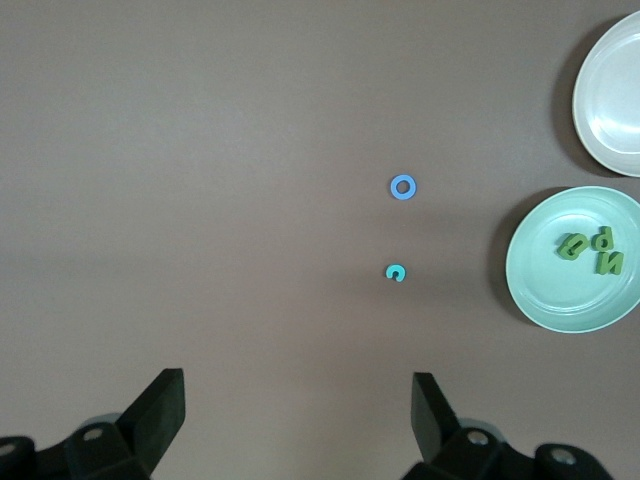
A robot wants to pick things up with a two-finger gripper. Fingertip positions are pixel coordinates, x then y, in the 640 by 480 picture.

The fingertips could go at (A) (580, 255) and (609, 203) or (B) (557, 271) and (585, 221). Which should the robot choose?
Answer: B

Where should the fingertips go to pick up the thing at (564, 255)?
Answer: [[555, 236], [585, 256]]

